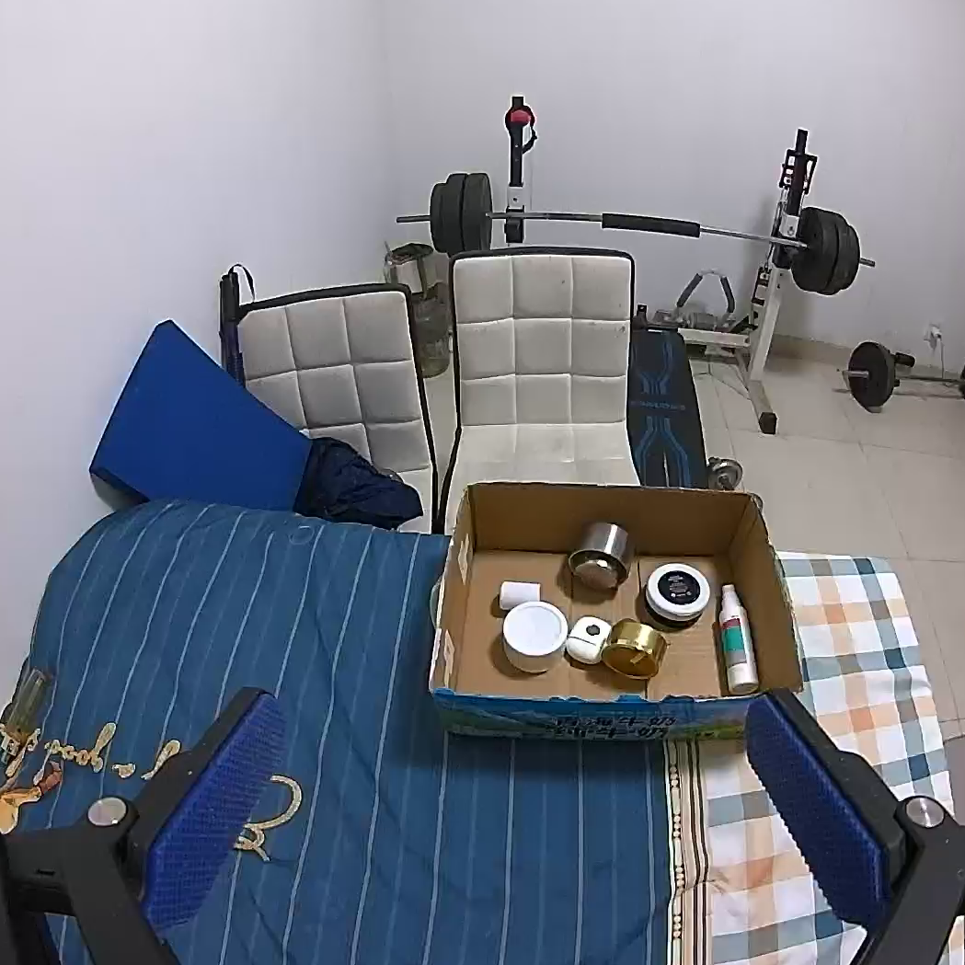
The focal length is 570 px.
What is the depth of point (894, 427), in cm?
200.5
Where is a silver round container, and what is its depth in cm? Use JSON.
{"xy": [602, 558], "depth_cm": 61.1}
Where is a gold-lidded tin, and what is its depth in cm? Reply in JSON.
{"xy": [633, 649], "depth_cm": 54.3}
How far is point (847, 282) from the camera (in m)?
1.57
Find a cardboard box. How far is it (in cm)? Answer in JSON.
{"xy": [515, 529], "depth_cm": 66.3}
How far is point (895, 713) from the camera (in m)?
0.52
